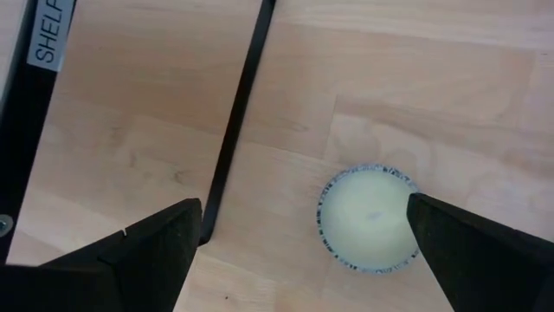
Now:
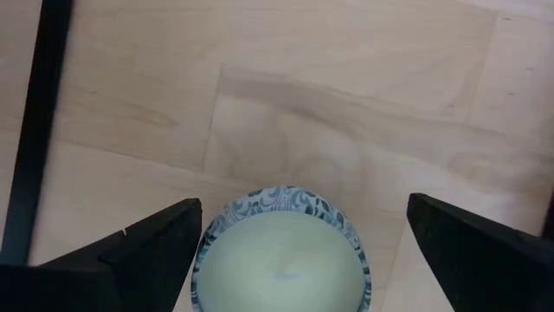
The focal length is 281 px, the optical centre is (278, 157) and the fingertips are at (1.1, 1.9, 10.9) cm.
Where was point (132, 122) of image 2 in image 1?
[283, 129]
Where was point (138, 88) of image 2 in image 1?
[287, 110]
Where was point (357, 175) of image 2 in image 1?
[429, 163]
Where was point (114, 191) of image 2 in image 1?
[270, 169]
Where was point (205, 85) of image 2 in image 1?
[326, 107]
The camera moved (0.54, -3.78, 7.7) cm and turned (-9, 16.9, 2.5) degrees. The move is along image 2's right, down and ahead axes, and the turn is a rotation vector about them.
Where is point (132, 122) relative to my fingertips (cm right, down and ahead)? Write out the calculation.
In image 1: (283, 129)
Lens distortion: small
With the camera's turn undone = (283, 129) rotated by (9, -16.9, -2.5) degrees = (194, 83)
Parallax in x = 194 - 132 = 62 px
Pixels from centre = 194 - 278 = -84 px
Depth = (focal length * move right - pixels from centre * move ahead) / parallax = (281 * 0.54 - (-84) * 7.7) / 62 = (151.74 - (-646.8)) / 62 = 798.54 / 62 = 12.9 cm
Right of the camera = (x - centre x) * depth / focal length = (132 - 278) * 12.9 / 281 = -6.7 cm
Down from the camera = (y - centre y) * depth / focal length = (122 - 157) * 12.9 / 281 = -1.6 cm
Offset = (right, down, depth) - fingertips = (-6.7, -1.6, 12.9) - (1.1, 1.9, 10.9) = (-7.8, -3.5, 2.0) cm
Would closing now pinch that exact spot? no
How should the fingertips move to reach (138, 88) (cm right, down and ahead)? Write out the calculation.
In image 1: (287, 110)
Lens distortion: small
With the camera's turn undone = (287, 110) rotated by (9, -16.9, -2.5) degrees = (198, 62)
Parallax in x = 198 - 138 = 60 px
Pixels from centre = 198 - 278 = -80 px
Depth = (focal length * move right - pixels from centre * move ahead) / parallax = (281 * 0.54 - (-80) * 7.7) / 60 = (151.74 - (-616)) / 60 = 767.74 / 60 = 12.8 cm
Right of the camera = (x - centre x) * depth / focal length = (138 - 278) * 12.8 / 281 = -6.4 cm
Down from the camera = (y - centre y) * depth / focal length = (88 - 157) * 12.8 / 281 = -3.1 cm
Offset = (right, down, depth) - fingertips = (-6.4, -3.1, 12.8) - (1.1, 1.9, 10.9) = (-7.5, -5.0, 1.9) cm
Would closing now pinch that exact spot? no
